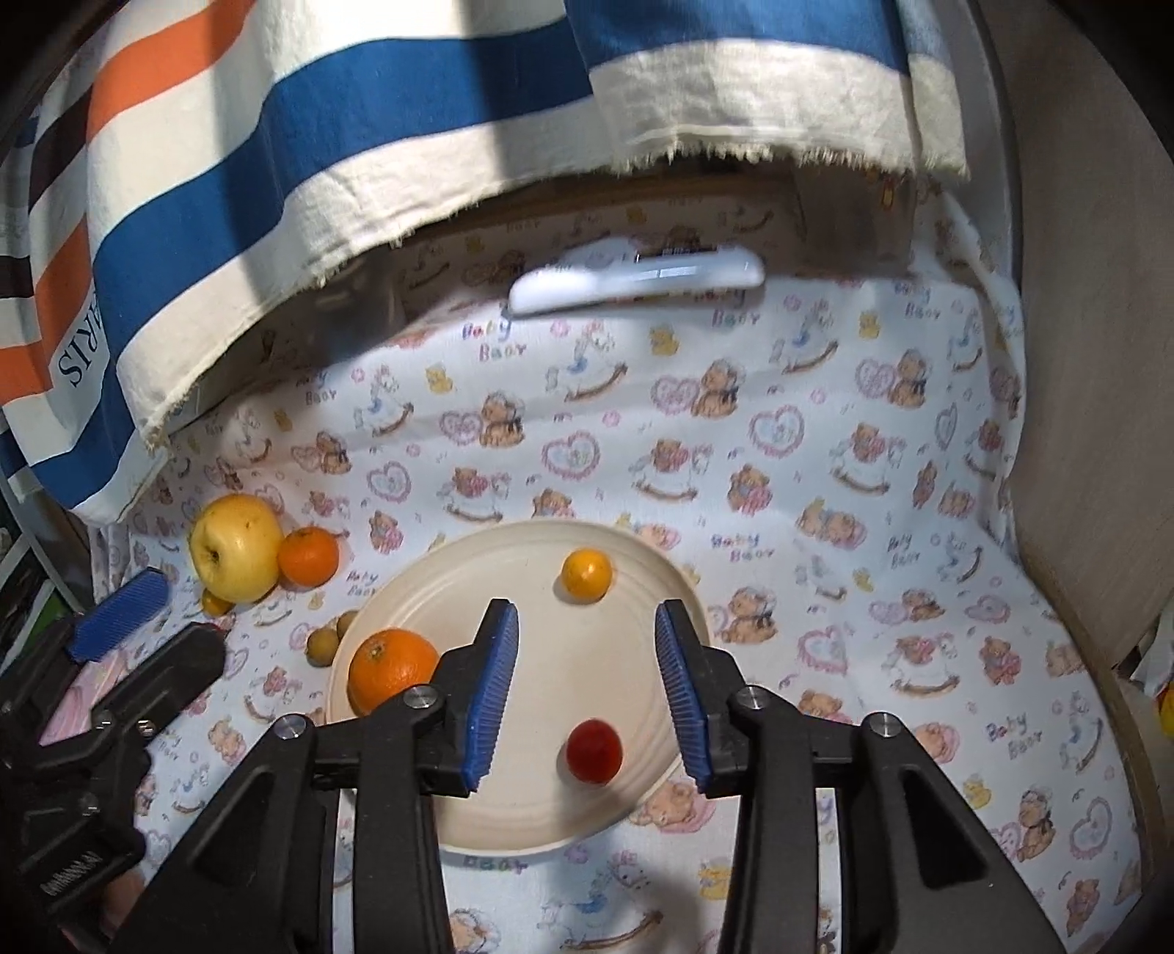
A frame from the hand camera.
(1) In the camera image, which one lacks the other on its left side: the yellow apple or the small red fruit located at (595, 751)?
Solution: the yellow apple
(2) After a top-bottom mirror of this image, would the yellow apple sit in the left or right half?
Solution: left
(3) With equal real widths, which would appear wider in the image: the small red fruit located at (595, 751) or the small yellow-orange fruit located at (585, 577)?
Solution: the small red fruit
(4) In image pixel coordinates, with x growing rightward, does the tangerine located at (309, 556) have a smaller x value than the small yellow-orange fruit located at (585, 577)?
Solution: yes
